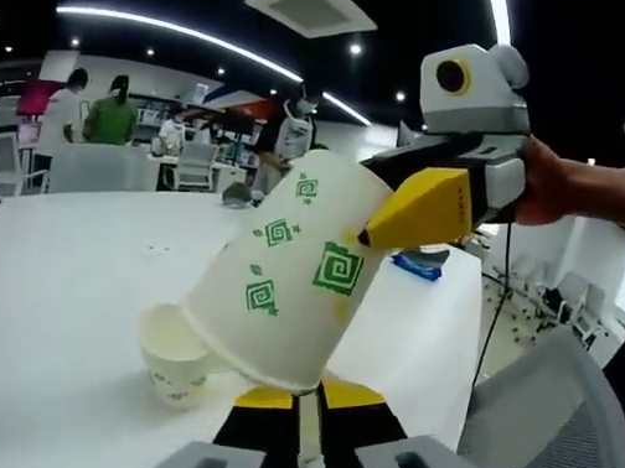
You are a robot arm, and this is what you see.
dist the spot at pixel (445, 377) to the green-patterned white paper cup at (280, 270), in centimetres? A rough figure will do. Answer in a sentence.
That's roughly 39 cm.
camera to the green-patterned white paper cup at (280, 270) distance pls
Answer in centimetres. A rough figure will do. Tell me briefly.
8 cm.
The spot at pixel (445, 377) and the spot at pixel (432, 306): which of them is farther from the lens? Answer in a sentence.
I'd go with the spot at pixel (432, 306).
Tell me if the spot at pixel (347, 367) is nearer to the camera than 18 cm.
no
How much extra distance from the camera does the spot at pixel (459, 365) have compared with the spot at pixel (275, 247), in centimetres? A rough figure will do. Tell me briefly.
Looks like 27 cm.
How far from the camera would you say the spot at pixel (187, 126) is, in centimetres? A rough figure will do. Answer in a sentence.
It's roughly 434 cm from the lens.
